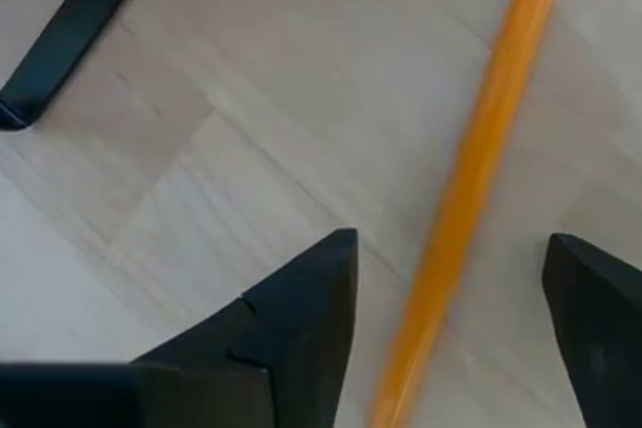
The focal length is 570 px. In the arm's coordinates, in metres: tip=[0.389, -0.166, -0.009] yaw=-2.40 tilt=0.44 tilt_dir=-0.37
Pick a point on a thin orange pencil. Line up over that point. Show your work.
Thin orange pencil: pixel (496, 120)
Going straight down, the gripper lands at: (458, 259)
Offset right in the image ~ 0.008 m
Offset up in the image ~ 0.027 m
Image right, in the arm's axes = (cos(yaw), sin(yaw)) = (cos(-2.40), sin(-2.40)) = (-0.737, -0.675)
Image up, in the arm's axes = (-sin(yaw), cos(yaw)) = (0.675, -0.737)
Move = offset right * image right + offset up * image up = 0.008 * (-0.737, -0.675) + 0.027 * (0.675, -0.737) = (0.012, -0.025) m
New position = tip + move = (0.389, -0.166) + (0.012, -0.025) = (0.401, -0.191) m
Length of the move = sqrt(0.012**2 + (-0.025)**2) = 0.028 m
Lined up to begin with (within 0.02 m)? 0.028 >= 0.02, so no
